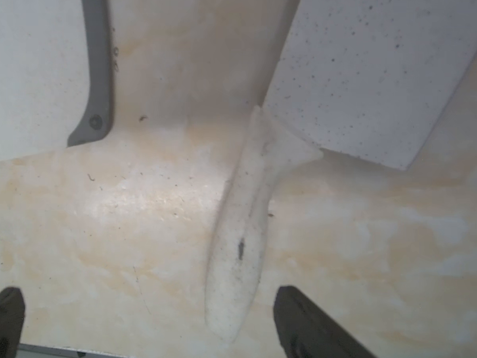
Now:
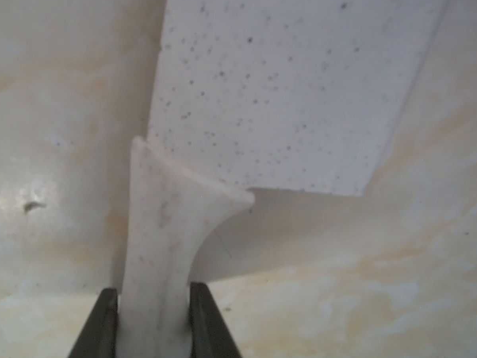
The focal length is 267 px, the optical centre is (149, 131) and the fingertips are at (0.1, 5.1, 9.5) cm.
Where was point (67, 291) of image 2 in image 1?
[157, 181]
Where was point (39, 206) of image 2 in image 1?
[147, 118]
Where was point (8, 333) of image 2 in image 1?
[121, 207]
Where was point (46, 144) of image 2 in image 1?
[154, 79]
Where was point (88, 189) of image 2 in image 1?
[174, 108]
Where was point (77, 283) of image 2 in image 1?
[163, 176]
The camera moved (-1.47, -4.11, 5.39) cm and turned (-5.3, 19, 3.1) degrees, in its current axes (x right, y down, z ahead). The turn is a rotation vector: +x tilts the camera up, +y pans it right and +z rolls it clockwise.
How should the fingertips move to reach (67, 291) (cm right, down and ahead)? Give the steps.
Same point in image 1: (157, 181)
Lens distortion: small
With the camera's turn undone = (157, 181) rotated by (5.3, -19, -3.1) degrees = (69, 159)
Parallax in y = 159 − 291 = -132 px
Pixels from centre = 159 − 131 = 28 px
Depth = (focal length × move down − pixels from centre × move ahead) / parallax = (267 × (-4.11) − 28 × 5.39) / (-132) = (-1097.37 − 150.92) / (-132) = -1248.29 / (-132) = 9.5 cm
Right of the camera ≈ -2.9 cm
Down from the camera ≈ 5.3 cm
From the fingertips = (right, down, depth) − fingertips = (-2.9, 5.3, 9.5) − (0.1, 5.1, 9.5) = (-3.0, 0.2, 0.0) cm
Is that point where the fingertips would close? maybe
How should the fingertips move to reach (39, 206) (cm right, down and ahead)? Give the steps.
Same point in image 1: (147, 118)
Lens distortion: small
With the camera's turn undone = (147, 118) rotated by (5.3, -19, -3.1) degrees = (53, 94)
Parallax in y = 94 − 206 = -112 px
Pixels from centre = 94 − 131 = -37 px
Depth = (focal length × move down − pixels from centre × move ahead) / parallax = (267 × (-4.11) − (-37) × 5.39) / (-112) = (-1097.37 − (-199.43)) / (-112) = -897.94 / (-112) = 8.0 cm
Right of the camera ≈ -3.3 cm
Down from the camera ≈ 2.1 cm
From the fingertips = (right, down, depth) − fingertips = (-3.3, 2.1, 8.0) − (0.1, 5.1, 9.5) = (-3.4, -3.0, -1.5) cm
Is that point where the fingertips would close? no
